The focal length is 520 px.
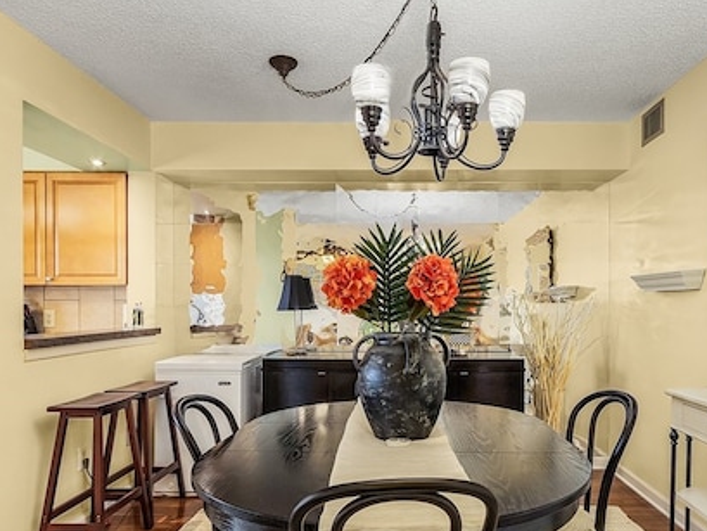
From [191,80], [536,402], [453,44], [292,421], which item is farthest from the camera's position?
[536,402]

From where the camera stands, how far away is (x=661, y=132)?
3.11 meters

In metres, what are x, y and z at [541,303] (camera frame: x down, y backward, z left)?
(0.30, -4.00, -1.49)

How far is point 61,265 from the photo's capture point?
3.84 meters

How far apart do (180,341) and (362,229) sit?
64.9 inches

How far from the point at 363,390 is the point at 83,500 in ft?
6.20

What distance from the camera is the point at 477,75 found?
173cm

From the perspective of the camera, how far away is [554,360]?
12.3 feet

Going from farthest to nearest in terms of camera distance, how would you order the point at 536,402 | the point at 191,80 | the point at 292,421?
1. the point at 536,402
2. the point at 191,80
3. the point at 292,421

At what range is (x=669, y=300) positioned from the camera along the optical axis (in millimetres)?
2928

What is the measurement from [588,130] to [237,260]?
2.79 m

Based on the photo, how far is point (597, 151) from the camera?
3.63 m

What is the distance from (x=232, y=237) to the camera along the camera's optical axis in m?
4.27

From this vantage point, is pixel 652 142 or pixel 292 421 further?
pixel 652 142

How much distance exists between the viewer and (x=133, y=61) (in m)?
2.94

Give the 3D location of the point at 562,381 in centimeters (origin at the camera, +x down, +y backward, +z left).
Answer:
(86, -371, -155)

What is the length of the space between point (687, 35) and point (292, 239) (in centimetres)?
286

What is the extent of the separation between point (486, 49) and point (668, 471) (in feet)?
8.37

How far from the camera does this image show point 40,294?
4198mm

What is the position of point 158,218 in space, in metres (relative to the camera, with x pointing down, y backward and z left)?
(-0.32, -3.94, 1.39)

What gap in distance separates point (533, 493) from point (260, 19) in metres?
2.23

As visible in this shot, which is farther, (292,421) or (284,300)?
(284,300)

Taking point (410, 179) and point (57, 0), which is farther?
point (410, 179)
